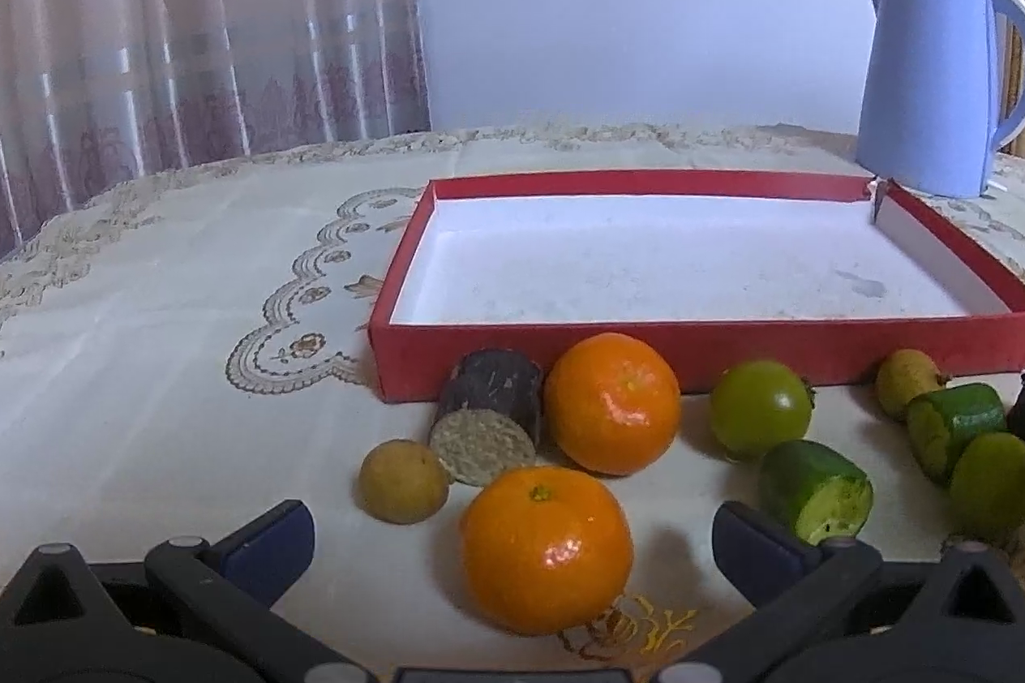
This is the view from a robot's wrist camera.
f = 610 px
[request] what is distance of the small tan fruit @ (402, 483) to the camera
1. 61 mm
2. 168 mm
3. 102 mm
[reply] 2
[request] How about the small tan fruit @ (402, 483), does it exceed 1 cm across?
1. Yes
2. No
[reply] 1
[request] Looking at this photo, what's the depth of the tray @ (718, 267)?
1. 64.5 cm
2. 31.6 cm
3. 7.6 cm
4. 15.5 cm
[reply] 2
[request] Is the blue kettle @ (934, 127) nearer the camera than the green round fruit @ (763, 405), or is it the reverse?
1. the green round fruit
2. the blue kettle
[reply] 1
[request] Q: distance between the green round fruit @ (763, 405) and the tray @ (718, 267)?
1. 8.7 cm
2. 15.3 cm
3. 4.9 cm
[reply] 2
